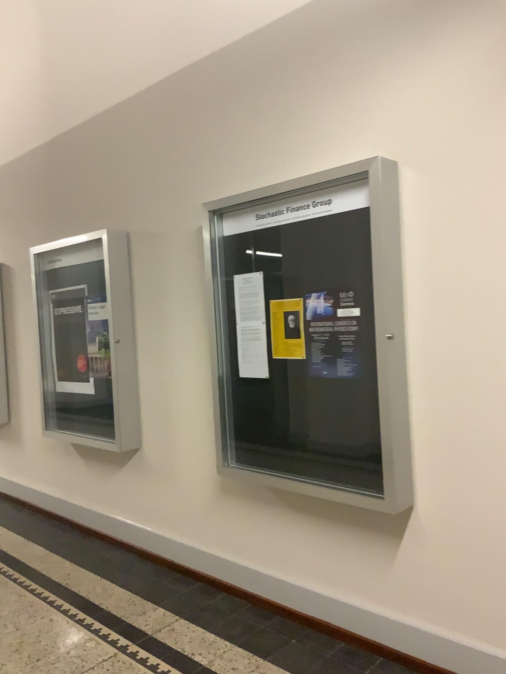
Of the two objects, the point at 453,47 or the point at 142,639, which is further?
the point at 142,639

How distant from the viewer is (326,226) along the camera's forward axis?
2590 millimetres

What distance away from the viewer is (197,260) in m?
3.31

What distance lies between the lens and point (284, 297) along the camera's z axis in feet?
9.16

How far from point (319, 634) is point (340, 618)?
0.46 feet

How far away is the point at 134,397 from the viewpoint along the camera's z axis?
3764 mm

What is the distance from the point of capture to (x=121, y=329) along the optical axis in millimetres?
3672

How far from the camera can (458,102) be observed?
7.25 feet

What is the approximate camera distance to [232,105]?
10.0 ft

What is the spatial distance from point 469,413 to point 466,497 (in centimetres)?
34

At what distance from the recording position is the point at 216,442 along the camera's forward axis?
3197 millimetres

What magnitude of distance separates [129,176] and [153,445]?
179 centimetres

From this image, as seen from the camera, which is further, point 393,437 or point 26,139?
point 26,139

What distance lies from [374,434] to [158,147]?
222 centimetres

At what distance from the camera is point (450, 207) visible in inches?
88.8

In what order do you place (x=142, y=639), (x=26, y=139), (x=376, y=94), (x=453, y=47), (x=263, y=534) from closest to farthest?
(x=453, y=47), (x=376, y=94), (x=142, y=639), (x=263, y=534), (x=26, y=139)

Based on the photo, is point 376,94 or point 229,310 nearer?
point 376,94

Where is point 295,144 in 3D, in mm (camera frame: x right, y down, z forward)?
(213, -909, 2764)

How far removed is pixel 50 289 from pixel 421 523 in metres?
3.21

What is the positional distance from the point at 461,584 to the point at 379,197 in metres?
1.64

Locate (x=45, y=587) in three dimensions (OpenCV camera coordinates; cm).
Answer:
(-125, 156, 340)

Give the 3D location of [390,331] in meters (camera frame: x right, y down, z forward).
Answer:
(0.57, 0.01, 2.32)

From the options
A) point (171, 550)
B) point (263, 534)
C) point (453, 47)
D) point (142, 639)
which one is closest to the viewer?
point (453, 47)
